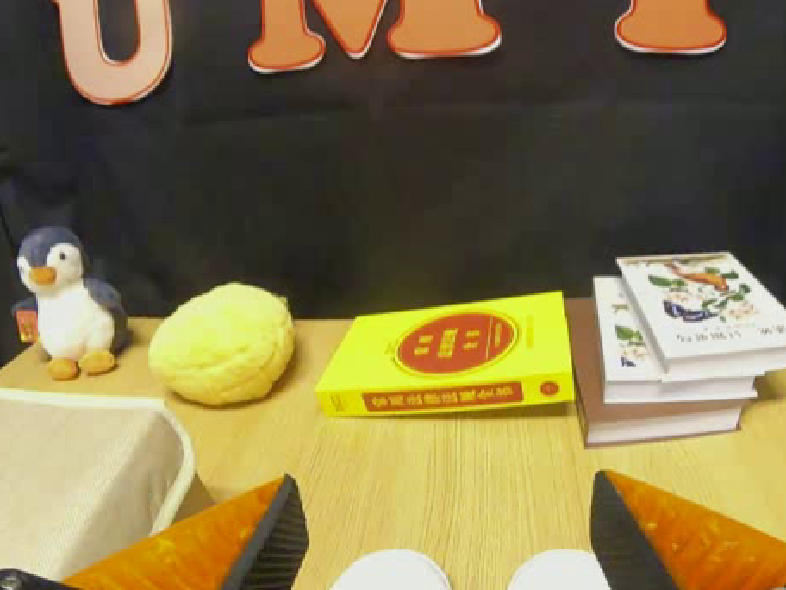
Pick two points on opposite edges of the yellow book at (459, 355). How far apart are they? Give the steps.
Physical span ≈ 26.2 cm
Edge pixels: (327, 368), (569, 346)
Span in pixels = sqrt((569 - 327)^2 + (368 - 346)^2) = 243 px
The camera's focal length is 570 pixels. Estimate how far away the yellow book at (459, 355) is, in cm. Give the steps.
Depth = focal length * physical span / span in pixels = 570 * 26.2 / 243 = 61.5 cm
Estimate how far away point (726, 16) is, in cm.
66.4
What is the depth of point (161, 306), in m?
0.968
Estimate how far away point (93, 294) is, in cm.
67.1
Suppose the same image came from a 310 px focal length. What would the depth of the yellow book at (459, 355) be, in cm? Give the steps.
Depth = focal length * physical span / span in pixels = 310 * 26.2 / 243 = 33.4 cm
